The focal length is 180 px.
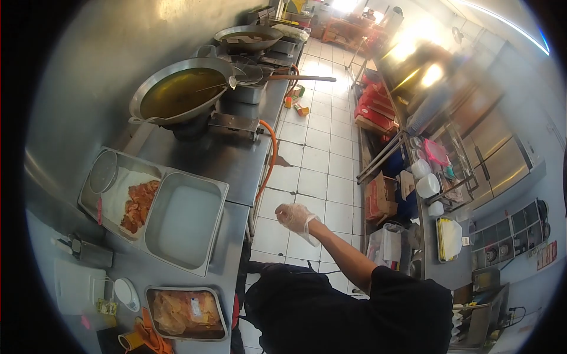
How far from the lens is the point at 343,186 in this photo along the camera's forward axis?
1.880 metres

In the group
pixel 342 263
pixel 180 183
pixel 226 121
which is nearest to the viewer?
pixel 342 263

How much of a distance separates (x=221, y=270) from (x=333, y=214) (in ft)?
4.173

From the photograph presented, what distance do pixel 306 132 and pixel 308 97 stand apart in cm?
73.2

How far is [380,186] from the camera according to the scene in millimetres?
1435

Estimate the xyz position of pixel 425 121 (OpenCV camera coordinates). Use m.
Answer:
(0.936, -0.417, 1.114)

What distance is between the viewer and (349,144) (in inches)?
85.73

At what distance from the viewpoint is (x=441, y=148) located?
3.694 feet

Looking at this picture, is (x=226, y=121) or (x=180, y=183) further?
(x=226, y=121)

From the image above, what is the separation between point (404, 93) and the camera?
150.2 cm

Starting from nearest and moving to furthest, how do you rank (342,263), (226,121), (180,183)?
(342,263), (180,183), (226,121)

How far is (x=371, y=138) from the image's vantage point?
88.65 inches

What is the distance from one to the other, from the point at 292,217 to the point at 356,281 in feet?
0.828

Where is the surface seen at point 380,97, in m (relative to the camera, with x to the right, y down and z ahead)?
(1.087, -1.121, 2.242)

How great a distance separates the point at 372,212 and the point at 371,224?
0.124 meters

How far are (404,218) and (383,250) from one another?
82.0 cm

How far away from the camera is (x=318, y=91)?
2.700 meters

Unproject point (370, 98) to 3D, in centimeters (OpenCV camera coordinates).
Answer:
(90.4, -104.0, 216.8)

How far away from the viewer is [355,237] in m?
1.613

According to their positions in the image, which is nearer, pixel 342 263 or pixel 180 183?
pixel 342 263

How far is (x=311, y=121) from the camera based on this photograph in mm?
2248

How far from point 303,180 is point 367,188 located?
2.099 ft
